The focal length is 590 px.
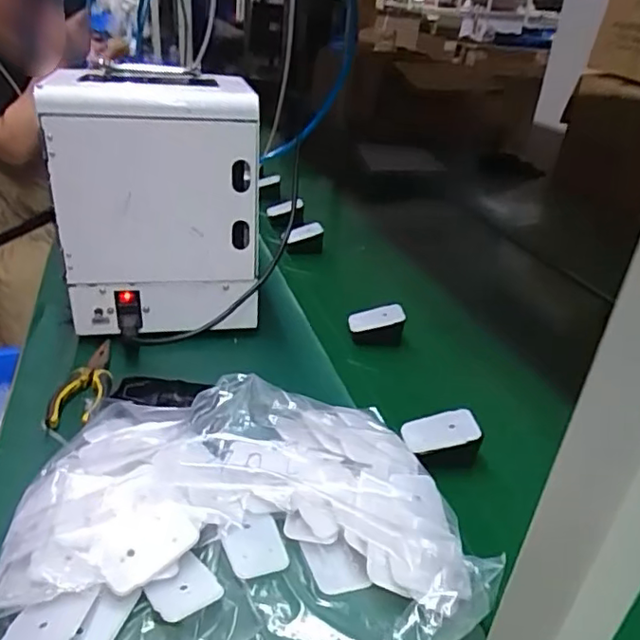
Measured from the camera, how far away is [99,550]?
387 millimetres

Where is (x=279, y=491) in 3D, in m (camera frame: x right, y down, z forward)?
(-0.031, 0.131, 0.440)

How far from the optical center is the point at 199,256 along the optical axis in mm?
666

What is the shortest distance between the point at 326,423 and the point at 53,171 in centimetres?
36.7

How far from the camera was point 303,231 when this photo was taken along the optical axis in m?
1.04

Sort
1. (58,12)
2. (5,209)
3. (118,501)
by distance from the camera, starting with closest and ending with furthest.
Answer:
(118,501) < (58,12) < (5,209)

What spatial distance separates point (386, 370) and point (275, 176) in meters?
0.65

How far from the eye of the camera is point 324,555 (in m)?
0.44

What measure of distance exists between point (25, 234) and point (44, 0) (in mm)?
466

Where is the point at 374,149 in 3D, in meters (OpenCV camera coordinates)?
(0.160, -0.504, 1.809)

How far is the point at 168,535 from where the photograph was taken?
40.6cm

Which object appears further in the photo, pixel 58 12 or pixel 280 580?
pixel 58 12

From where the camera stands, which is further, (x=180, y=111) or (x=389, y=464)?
(x=180, y=111)

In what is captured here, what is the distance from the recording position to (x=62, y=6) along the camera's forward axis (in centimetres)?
117.7

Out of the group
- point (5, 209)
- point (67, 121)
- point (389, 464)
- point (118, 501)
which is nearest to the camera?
point (118, 501)

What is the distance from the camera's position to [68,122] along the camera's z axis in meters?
0.57

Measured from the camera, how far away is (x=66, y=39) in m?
1.22

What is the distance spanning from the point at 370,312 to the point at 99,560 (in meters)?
0.46

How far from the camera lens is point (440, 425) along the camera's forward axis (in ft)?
1.82

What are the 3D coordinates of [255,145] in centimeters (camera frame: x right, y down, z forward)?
(-6.8, -18.0, 63.1)

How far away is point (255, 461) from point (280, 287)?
43.0cm

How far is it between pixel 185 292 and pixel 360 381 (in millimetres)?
247

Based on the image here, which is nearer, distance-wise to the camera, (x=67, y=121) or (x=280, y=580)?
(x=280, y=580)
